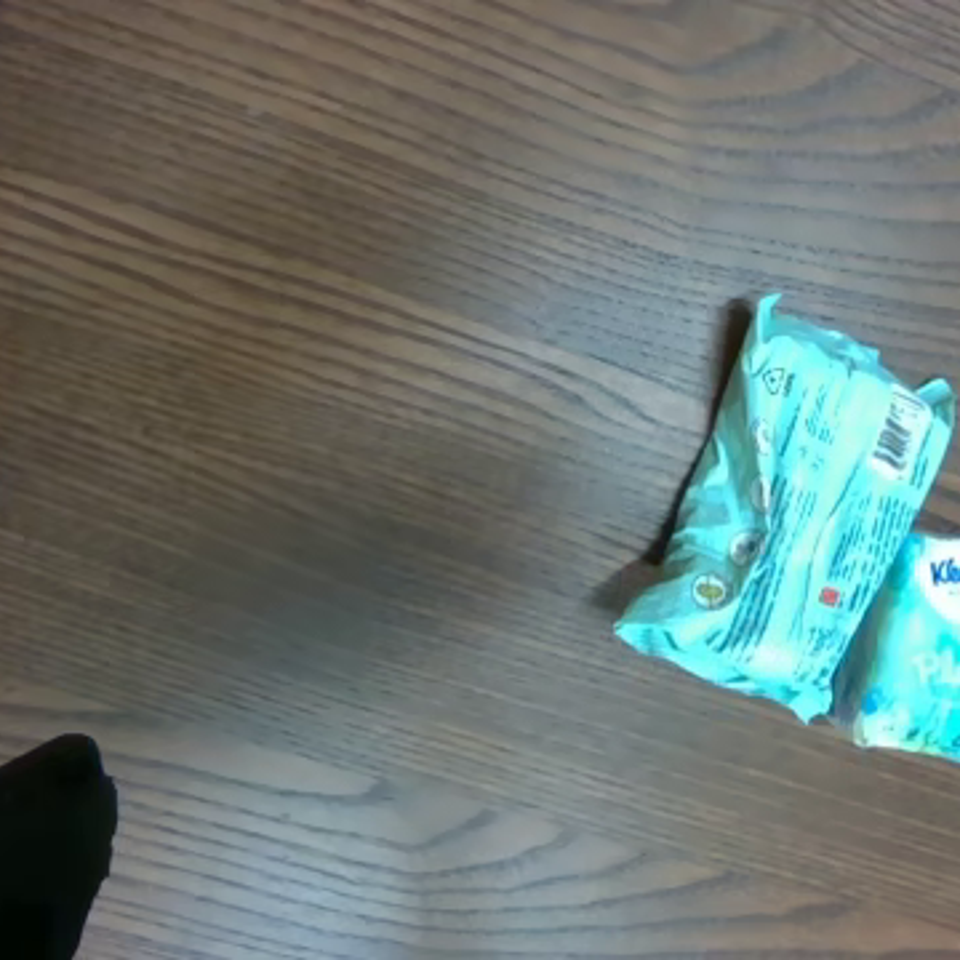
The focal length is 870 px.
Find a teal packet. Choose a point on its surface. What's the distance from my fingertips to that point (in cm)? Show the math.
Where the fingertips would meet: pixel (531, 789), depth ≈ 9.5 cm
Teal packet: pixel (817, 468), depth ≈ 27.4 cm
Ahead = object depth − fingertip depth = 27.4 − 9.5 = 17.9 cm
Right of the fingertips ≈ 8.8 cm
Down from the fingertips ≈ -3.8 cm
Total distance = √(ahead² + right² + down²) = √(17.9² + 8.8² + (-3.8)²) = 20.3 cm
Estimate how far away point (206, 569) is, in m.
0.291
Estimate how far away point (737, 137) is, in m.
0.284
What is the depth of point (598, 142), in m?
0.281
